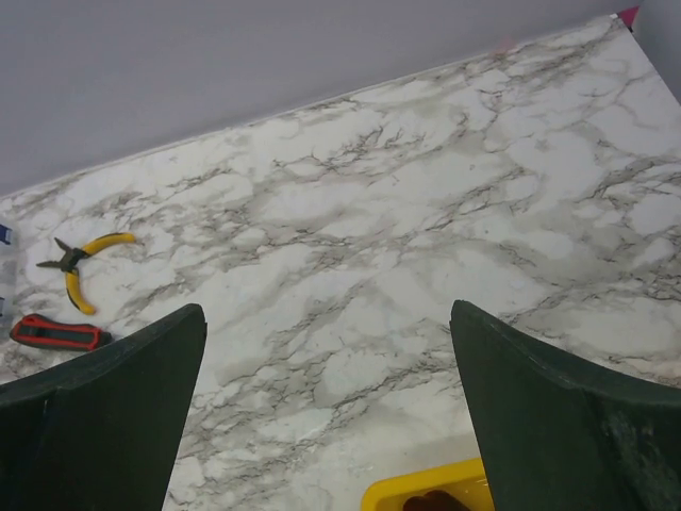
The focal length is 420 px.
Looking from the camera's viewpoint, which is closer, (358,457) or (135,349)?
(135,349)

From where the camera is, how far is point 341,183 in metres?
0.509

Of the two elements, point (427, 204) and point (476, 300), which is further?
point (427, 204)

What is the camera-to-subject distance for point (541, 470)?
8.1 cm

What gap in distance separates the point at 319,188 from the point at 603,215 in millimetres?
308

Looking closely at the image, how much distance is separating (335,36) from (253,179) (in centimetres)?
20.4

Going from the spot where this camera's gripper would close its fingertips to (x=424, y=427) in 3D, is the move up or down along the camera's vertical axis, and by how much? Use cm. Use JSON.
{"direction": "down", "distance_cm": 13.0}

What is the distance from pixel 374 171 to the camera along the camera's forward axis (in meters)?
0.504

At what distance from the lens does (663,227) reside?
1.270 ft

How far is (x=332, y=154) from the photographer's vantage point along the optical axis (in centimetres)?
53.2

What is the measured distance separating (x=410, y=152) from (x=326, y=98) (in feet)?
0.534

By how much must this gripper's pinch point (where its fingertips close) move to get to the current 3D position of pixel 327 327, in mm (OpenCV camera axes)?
(-11, 52, 283)

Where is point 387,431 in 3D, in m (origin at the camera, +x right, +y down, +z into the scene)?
(0.040, 0.156, 0.373)

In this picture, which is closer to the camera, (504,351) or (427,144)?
(504,351)

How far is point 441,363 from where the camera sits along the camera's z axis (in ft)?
1.269

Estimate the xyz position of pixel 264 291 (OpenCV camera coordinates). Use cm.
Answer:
(-8.9, 3.7, 47.1)

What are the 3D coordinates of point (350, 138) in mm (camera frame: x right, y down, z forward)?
(9, -153, 537)

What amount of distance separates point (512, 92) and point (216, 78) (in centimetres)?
37.4

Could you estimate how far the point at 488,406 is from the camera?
0.110m

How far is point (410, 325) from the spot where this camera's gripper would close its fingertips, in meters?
0.275

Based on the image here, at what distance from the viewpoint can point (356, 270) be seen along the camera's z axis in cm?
45.2

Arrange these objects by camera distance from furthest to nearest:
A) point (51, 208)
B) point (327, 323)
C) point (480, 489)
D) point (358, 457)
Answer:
point (51, 208)
point (327, 323)
point (358, 457)
point (480, 489)

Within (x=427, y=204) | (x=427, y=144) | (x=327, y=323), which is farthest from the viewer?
(x=427, y=144)

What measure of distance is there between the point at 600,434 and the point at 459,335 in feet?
0.249

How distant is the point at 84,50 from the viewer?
48.7cm

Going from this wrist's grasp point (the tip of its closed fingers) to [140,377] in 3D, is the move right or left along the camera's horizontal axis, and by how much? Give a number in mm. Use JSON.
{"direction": "left", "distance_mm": 43}
